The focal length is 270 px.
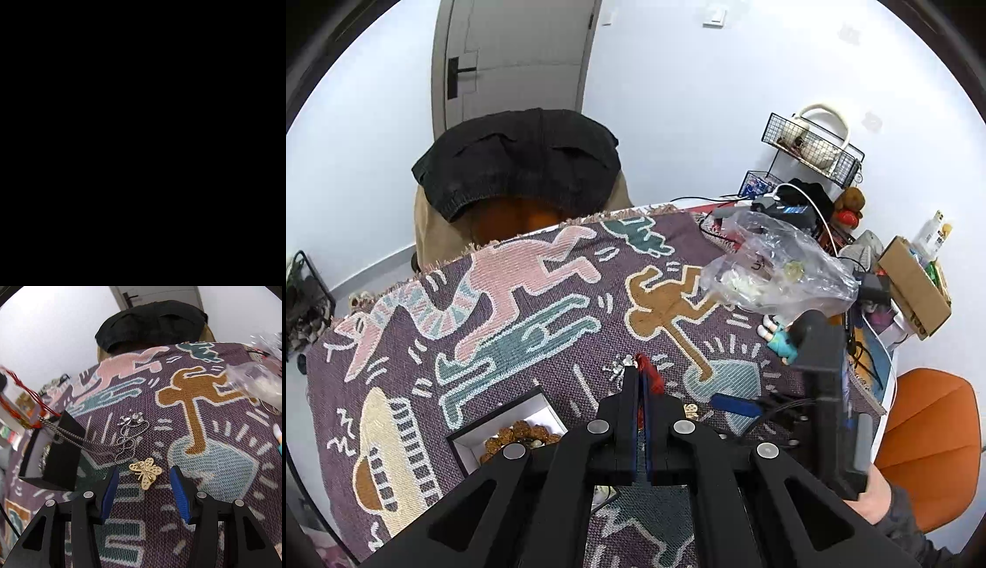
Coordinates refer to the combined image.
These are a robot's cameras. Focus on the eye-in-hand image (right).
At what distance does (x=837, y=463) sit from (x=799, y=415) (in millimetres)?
82

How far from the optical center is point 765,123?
647 millimetres

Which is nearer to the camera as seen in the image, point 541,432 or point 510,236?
point 541,432

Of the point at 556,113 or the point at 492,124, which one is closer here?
the point at 492,124

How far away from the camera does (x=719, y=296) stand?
0.38 metres

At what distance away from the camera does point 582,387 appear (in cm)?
28.1

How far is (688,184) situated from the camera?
3.329 ft

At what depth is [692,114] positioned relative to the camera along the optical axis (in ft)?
2.73

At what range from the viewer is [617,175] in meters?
0.60

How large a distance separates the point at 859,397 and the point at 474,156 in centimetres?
84.1

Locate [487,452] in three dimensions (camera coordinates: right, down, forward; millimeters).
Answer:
(-141, 140, 194)

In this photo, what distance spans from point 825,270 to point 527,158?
614 mm

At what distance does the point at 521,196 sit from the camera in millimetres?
514

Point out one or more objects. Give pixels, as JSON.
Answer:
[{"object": "red cord", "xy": [653, 375]}]

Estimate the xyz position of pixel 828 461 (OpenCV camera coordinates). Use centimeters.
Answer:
(12.9, 10.7, 12.5)

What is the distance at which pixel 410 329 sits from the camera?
0.26 metres

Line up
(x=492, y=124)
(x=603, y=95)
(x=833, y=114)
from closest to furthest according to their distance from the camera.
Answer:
(x=492, y=124) → (x=833, y=114) → (x=603, y=95)

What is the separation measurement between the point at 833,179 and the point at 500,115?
0.82m
